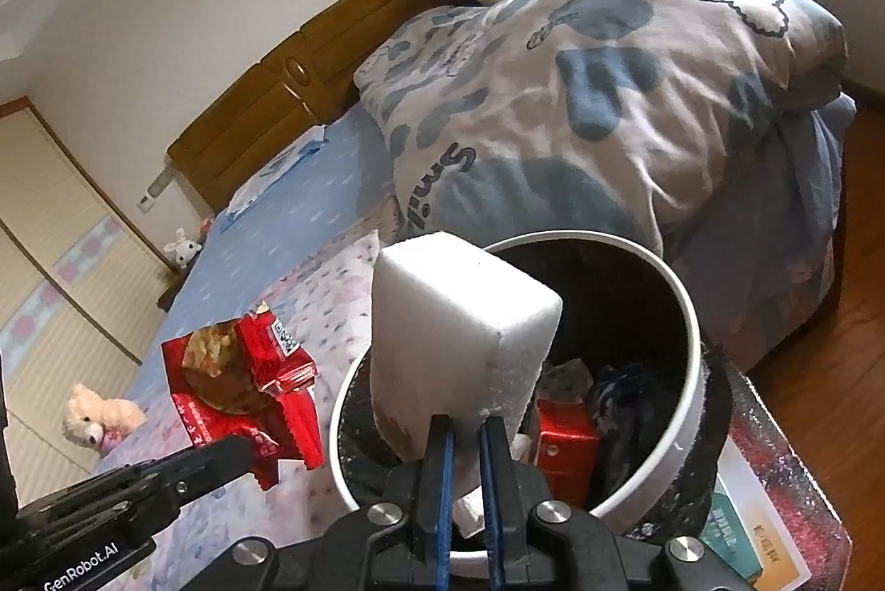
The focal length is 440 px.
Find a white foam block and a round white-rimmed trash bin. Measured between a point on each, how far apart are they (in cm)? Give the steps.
White foam block: at (465, 328), depth: about 10.2 cm
Round white-rimmed trash bin: at (627, 309), depth: about 24.6 cm
Difference in the image plane: about 9.7 cm
Depth difference = 24.6 - 10.2 = 14.4 cm
Total distance = sqrt(difference in the image plane^2 + depth difference^2) = sqrt(9.7^2 + 14.4^2) = 17.4 cm
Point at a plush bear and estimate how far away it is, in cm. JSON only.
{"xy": [94, 422], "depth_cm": 61.9}
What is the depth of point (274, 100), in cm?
199.1
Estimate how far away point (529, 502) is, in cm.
8.4
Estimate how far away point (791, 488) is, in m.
0.371
